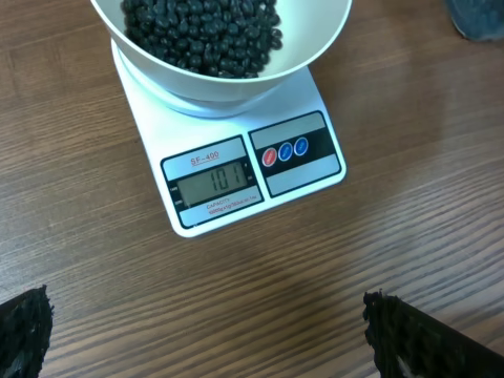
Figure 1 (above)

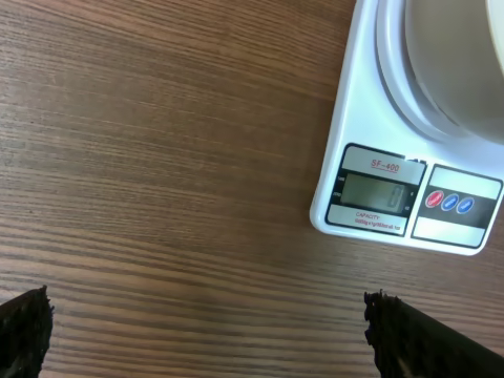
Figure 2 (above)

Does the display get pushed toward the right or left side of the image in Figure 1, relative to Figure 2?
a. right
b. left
b. left
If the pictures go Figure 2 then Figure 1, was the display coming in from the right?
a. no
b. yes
b. yes
